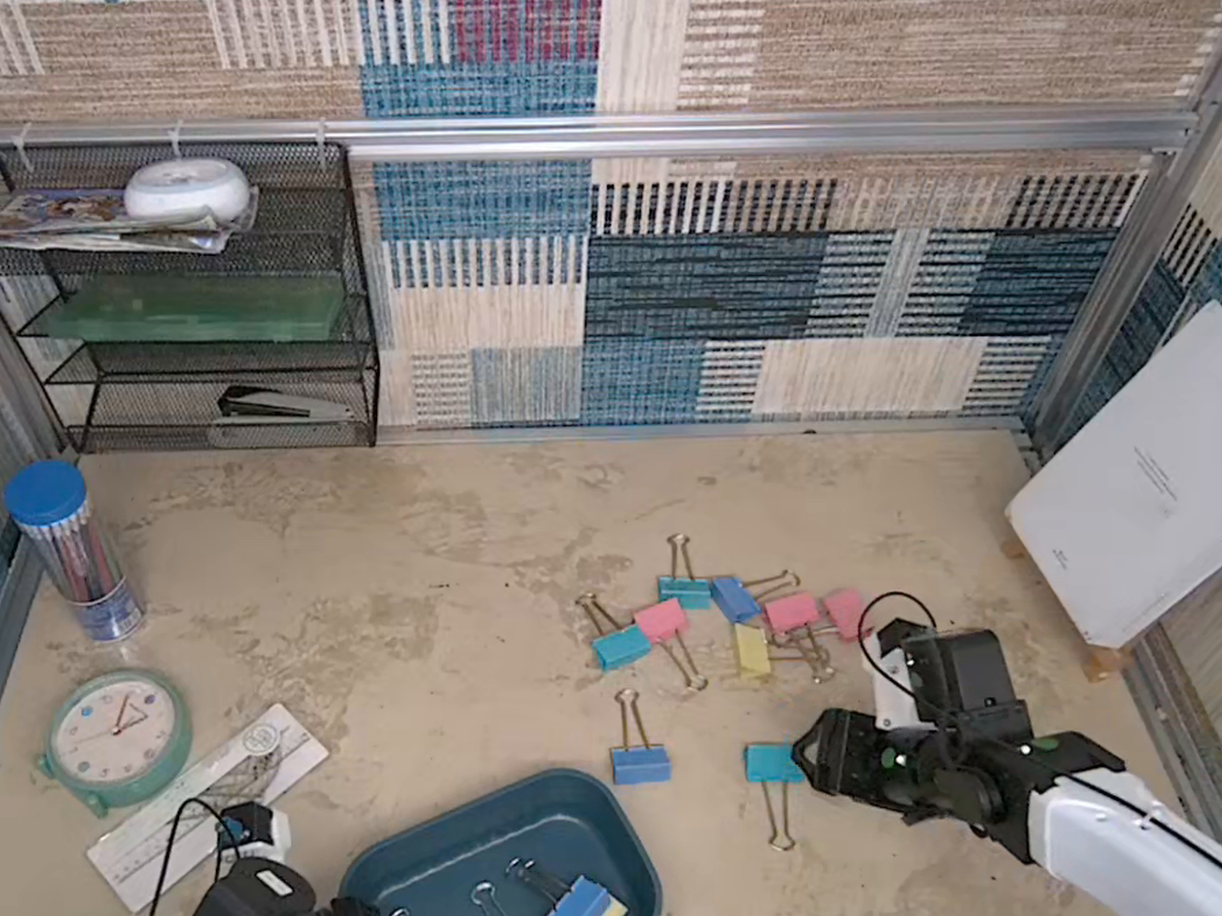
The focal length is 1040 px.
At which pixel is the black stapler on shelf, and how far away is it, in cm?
(238, 399), 112.3 cm
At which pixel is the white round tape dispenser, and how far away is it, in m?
(175, 187), 0.912 m
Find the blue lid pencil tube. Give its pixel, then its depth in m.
(49, 502), 0.914 m
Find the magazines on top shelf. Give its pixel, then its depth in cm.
(159, 209), 88.4 cm
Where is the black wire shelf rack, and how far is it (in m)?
(183, 291), 1.085 m
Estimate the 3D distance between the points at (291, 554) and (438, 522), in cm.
16.3
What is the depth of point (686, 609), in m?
1.063
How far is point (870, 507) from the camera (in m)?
1.149
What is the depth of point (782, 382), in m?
1.229
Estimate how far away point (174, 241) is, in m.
0.816
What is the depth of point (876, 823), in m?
0.924
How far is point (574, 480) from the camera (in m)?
1.191
